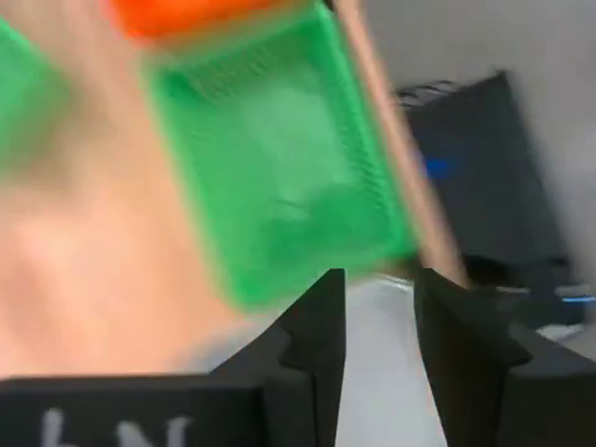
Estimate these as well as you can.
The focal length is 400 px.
The gripper should point straight at the green basket at pixel x=266, y=116. How far must it move in each in-plane direction? Answer in a sentence.
Go 0.065 metres left and 0.027 metres up.
Looking at the image, is the orange basket at pixel x=153, y=19 situated on the gripper's left or right? Tell me briefly.
Hmm, left.
Is the green basket at pixel x=266, y=116 beyond where the jaws end up after a 0.3 metres advance along their pointing direction?
No
What is the projected distance from the fingertips to the orange basket at pixel x=153, y=19 along the approach direction? Tell me briefly.
0.172 metres or so.
